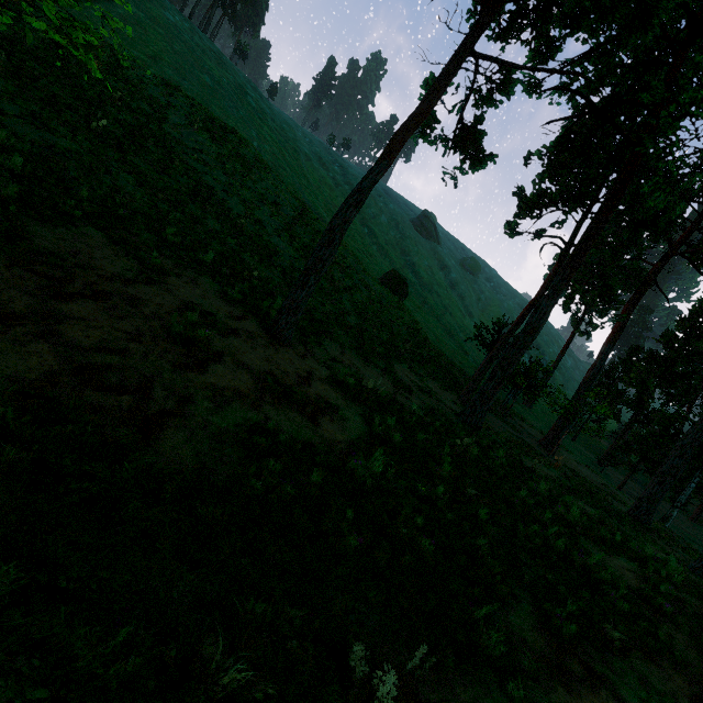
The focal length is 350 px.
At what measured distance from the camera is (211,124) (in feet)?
93.2

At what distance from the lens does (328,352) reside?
13.8m

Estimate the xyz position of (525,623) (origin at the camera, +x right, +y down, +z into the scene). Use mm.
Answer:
(2171, 3390, 4383)

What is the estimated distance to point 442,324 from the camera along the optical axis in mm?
59312

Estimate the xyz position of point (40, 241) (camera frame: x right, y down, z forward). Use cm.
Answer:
(-567, -201, 640)

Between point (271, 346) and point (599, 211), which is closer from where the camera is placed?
point (271, 346)

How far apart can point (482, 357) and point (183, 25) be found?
7024cm

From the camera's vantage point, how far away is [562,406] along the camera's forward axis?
23375mm

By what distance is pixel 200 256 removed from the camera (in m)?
12.2

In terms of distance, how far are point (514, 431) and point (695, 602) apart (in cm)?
1684

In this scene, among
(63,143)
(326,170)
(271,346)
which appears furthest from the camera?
(326,170)

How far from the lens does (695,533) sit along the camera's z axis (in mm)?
37969

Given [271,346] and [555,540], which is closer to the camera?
[555,540]

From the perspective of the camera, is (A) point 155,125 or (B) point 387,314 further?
(B) point 387,314

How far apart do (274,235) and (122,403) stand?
20058mm

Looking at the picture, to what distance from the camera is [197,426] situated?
420cm

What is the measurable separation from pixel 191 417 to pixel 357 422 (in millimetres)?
4049

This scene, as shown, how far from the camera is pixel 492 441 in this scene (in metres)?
15.4

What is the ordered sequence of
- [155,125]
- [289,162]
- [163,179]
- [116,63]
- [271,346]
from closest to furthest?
[271,346] → [163,179] → [155,125] → [116,63] → [289,162]

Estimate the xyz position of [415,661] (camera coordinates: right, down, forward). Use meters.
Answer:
(0.40, 1.95, 2.21)

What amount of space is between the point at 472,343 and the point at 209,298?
62618 mm

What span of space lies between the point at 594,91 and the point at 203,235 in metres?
19.0

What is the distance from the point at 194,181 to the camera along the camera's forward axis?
18.9 metres
